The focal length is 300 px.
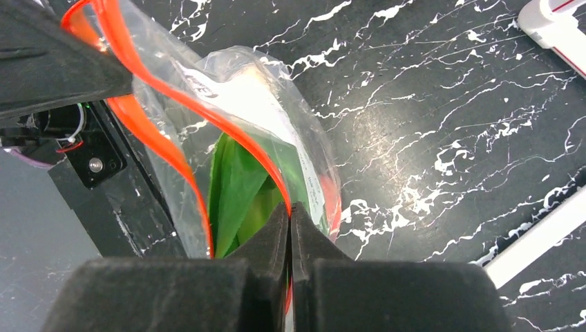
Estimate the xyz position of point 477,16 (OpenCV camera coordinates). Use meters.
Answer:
(0.210, -0.174, 0.337)

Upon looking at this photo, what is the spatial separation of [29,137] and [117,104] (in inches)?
10.28

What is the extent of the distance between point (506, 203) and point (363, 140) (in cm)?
18.5

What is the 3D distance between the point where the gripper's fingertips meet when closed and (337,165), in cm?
23.5

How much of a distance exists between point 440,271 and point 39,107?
0.544ft

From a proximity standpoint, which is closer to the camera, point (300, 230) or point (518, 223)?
point (300, 230)

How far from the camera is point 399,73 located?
13.95 inches

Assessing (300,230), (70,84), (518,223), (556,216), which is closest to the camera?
(300,230)

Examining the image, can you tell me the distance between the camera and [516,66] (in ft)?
1.11

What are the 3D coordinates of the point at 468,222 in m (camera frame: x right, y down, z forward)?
(0.214, 0.065, 0.363)

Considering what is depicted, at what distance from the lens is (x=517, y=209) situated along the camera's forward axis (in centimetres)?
35.4

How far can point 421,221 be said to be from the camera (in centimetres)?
37.0

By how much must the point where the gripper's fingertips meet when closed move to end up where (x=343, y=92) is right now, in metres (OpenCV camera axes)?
(0.068, -0.111, 0.216)

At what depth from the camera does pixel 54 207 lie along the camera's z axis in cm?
43.3

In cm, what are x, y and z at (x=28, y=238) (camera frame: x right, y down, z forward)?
(-39.8, 10.5, 44.5)

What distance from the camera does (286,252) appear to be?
9.6cm

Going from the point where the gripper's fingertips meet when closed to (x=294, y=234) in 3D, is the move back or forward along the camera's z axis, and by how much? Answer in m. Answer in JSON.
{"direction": "back", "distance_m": 0.047}

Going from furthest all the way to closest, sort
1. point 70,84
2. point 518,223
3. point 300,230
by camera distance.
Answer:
1. point 518,223
2. point 70,84
3. point 300,230

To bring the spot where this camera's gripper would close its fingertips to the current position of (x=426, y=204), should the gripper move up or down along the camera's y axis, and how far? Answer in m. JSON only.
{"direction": "down", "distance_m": 0.026}

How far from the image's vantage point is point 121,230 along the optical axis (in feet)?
1.39

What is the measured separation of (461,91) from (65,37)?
1.212 ft

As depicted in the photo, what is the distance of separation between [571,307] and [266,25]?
503 millimetres

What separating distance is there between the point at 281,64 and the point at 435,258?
308 mm

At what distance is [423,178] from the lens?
0.36 meters

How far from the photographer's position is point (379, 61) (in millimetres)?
356

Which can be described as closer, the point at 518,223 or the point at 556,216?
the point at 556,216
